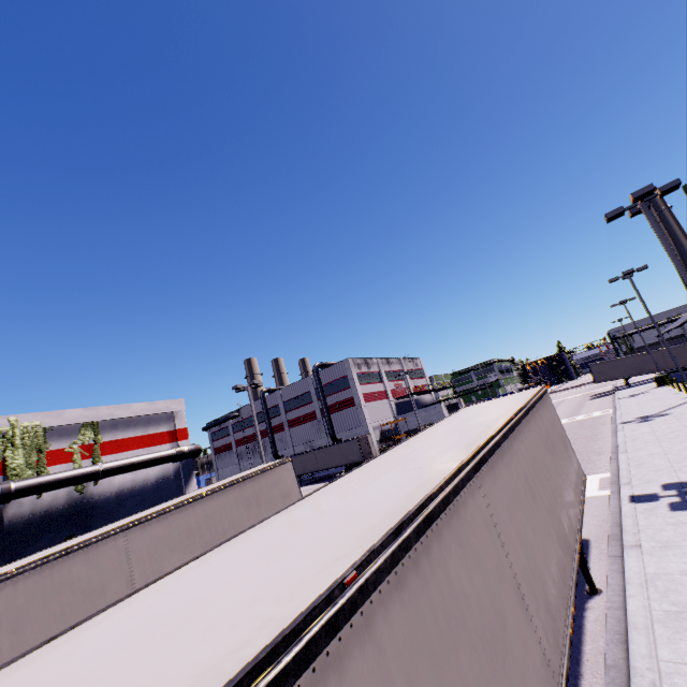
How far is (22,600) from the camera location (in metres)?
9.07

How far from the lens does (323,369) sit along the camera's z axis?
2136 inches

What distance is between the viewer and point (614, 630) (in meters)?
5.97

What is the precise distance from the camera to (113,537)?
11.0 meters

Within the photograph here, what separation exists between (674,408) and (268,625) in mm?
30263

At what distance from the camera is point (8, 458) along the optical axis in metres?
19.9

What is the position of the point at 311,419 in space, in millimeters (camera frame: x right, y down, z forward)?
(-5116, 12227, 55500)

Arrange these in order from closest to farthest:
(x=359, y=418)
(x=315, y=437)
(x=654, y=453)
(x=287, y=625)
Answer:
(x=287, y=625)
(x=654, y=453)
(x=359, y=418)
(x=315, y=437)

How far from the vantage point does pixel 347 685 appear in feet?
6.67

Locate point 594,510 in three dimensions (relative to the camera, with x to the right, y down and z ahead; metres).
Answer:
(8.21, 5.47, 11.26)

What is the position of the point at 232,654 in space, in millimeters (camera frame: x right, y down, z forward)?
(-610, 1707, 1887)

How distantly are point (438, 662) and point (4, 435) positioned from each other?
27.5 metres

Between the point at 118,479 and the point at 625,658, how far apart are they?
27532mm

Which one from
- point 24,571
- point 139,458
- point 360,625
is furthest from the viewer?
point 139,458

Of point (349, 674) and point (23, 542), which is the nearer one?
point (349, 674)

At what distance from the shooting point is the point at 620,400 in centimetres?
3388

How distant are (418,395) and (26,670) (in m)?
63.5

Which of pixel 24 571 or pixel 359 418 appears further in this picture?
pixel 359 418

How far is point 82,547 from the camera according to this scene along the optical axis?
10320mm

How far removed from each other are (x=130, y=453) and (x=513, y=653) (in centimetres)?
2781

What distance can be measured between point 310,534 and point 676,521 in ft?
33.7

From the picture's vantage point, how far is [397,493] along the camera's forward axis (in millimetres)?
4004

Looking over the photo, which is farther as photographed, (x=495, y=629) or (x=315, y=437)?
(x=315, y=437)
